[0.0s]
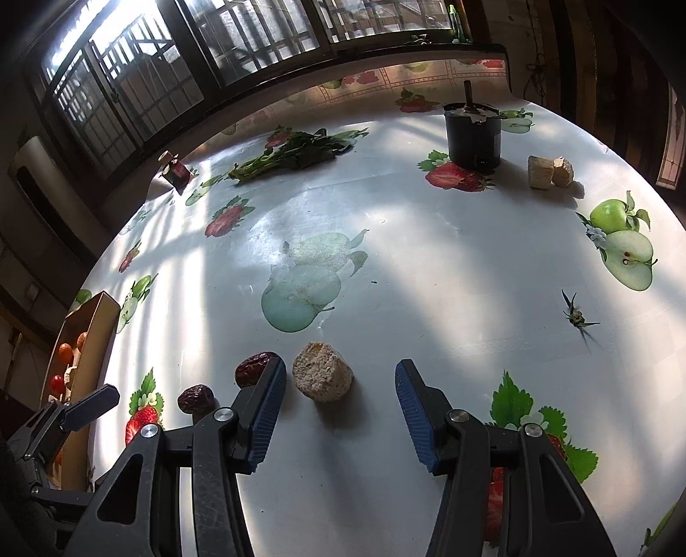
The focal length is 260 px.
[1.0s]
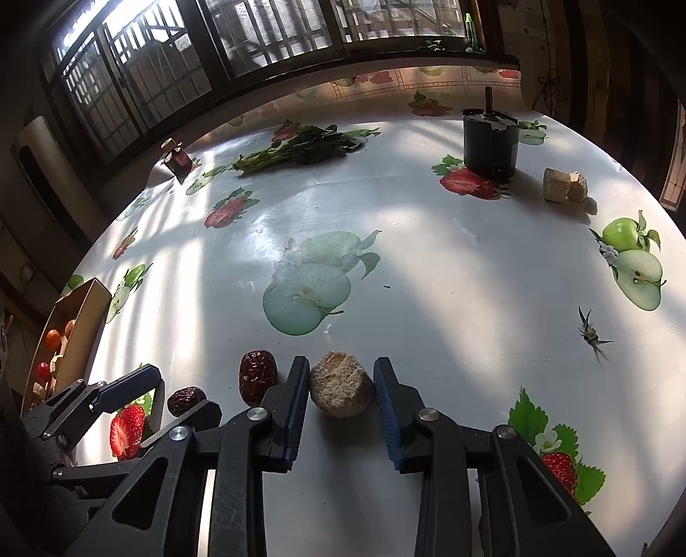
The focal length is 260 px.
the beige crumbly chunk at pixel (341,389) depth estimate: 10.5 cm.
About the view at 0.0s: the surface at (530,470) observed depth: 4.4 cm.
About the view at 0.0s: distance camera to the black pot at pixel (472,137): 18.8 cm.
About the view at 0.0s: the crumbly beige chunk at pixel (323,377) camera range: 12.0 cm.
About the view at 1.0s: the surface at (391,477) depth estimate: 9.5 cm.
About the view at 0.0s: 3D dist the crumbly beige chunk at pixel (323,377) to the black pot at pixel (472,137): 23.6 cm.
